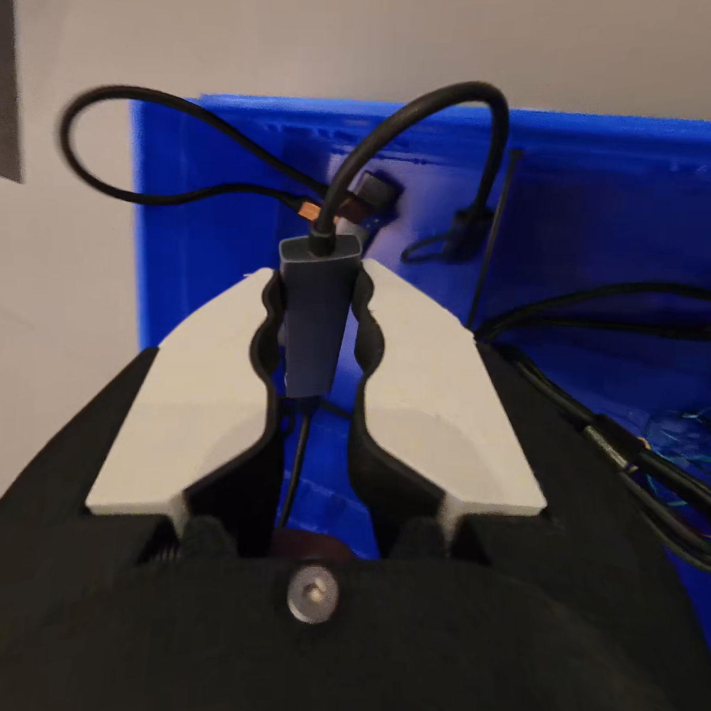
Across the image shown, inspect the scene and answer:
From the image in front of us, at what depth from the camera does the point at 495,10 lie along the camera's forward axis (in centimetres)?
18.0

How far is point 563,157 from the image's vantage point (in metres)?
0.160

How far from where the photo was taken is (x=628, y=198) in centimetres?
19.3

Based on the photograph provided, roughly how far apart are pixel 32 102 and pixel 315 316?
349mm

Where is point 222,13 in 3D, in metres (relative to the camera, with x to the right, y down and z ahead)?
(-0.080, -0.203, 0.216)

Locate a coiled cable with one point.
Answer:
(690, 517)

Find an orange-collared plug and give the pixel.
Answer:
(308, 208)

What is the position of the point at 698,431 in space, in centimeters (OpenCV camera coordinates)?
(16.1, 3.3, 22.2)

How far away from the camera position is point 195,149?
0.581 ft

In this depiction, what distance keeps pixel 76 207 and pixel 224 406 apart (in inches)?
13.41

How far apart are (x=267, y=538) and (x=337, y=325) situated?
71mm

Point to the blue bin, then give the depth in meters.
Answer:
(625, 195), 0.193 meters

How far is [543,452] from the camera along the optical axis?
0.076 metres

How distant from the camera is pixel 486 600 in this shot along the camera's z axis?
2.14 inches

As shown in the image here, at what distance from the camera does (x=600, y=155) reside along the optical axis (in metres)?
0.143

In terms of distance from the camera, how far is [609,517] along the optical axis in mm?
68

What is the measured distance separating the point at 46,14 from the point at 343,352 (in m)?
0.326

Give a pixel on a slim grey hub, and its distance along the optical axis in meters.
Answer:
[314,323], 0.131 meters
